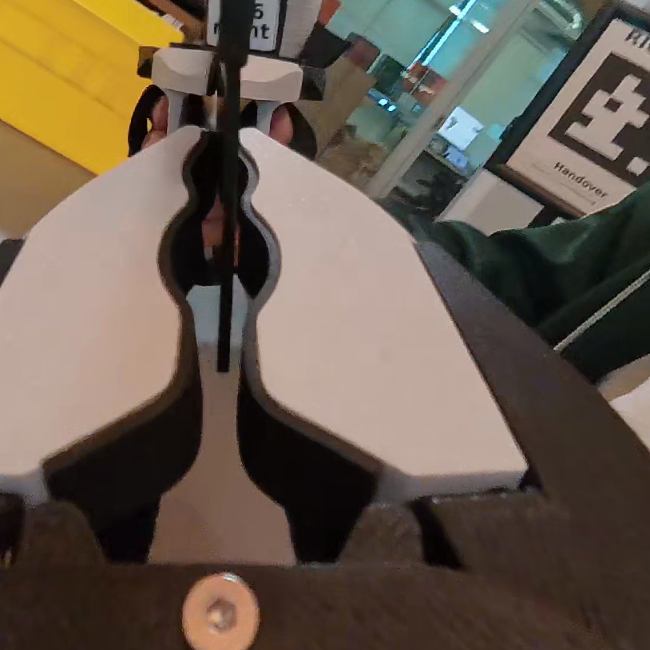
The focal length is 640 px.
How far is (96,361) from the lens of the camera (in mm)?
76

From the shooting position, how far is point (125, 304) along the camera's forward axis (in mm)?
82

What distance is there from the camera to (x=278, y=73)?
233 millimetres

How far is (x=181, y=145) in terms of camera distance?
0.111m

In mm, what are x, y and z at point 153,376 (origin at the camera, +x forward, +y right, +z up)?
(75, -20, -5)

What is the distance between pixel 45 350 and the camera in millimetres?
76

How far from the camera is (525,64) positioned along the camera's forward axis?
14.988 ft

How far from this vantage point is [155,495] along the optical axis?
7.9 cm

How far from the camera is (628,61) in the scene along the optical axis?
946 millimetres

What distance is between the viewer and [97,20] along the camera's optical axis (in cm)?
36.7
